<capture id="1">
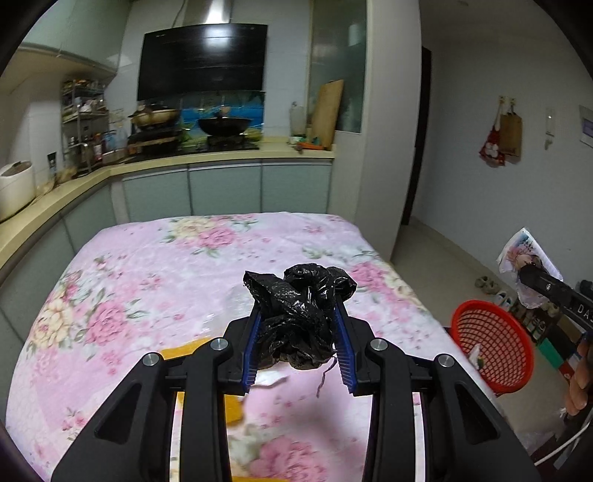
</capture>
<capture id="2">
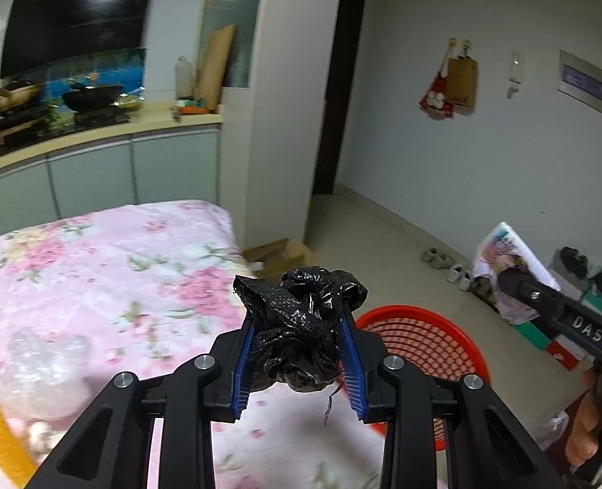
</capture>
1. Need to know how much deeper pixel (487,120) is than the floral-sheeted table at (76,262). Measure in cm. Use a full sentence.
In this image, pixel (487,120) is behind the floral-sheeted table at (76,262) by roughly 100.5 centimeters.
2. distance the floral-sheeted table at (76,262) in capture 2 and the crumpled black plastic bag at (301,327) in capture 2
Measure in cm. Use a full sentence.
The distance from the floral-sheeted table at (76,262) in capture 2 to the crumpled black plastic bag at (301,327) in capture 2 is 37.6 centimeters.
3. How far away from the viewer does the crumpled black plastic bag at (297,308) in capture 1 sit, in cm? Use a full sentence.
The camera depth at the crumpled black plastic bag at (297,308) in capture 1 is 9.7 centimeters.
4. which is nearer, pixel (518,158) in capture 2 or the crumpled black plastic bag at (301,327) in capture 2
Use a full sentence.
The nearer to the camera, of pixel (518,158) in capture 2 and the crumpled black plastic bag at (301,327) in capture 2, is the crumpled black plastic bag at (301,327) in capture 2.
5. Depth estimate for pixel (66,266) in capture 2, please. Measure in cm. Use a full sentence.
The camera's distance to pixel (66,266) in capture 2 comes out to 27.7 centimeters.
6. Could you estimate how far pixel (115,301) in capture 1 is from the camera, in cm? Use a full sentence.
Pixel (115,301) in capture 1 sits 25.9 centimeters from the camera.
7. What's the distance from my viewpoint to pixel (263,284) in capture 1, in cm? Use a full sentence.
Pixel (263,284) in capture 1 has a depth from the camera of 10.8 centimeters.
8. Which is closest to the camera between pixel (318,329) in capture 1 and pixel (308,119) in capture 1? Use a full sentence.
Of pixel (318,329) in capture 1 and pixel (308,119) in capture 1, nearest the camera position is pixel (318,329) in capture 1.
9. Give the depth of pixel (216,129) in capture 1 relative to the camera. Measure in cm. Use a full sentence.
The z-distance from the camera to pixel (216,129) in capture 1 is 107.4 centimeters.
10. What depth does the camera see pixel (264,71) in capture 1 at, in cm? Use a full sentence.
As far as I can tell, pixel (264,71) in capture 1 is 123.8 centimeters from the camera.
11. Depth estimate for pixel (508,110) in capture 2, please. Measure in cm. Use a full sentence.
The depth of pixel (508,110) in capture 2 is 115.0 centimeters.
